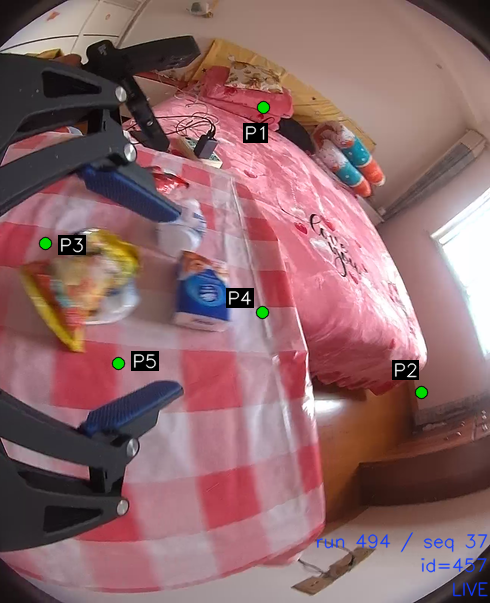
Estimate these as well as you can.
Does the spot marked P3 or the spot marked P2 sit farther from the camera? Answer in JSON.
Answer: {"answer": "spot marked P2"}
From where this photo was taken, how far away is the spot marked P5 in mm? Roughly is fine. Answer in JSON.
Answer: {"answer_mm": 164}
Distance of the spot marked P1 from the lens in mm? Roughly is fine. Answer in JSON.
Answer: {"answer_mm": 1197}
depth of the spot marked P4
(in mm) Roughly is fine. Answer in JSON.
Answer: {"answer_mm": 272}
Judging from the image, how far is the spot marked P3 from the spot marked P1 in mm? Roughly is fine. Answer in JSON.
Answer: {"answer_mm": 1721}
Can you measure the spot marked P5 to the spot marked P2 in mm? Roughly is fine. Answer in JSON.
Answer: {"answer_mm": 2402}
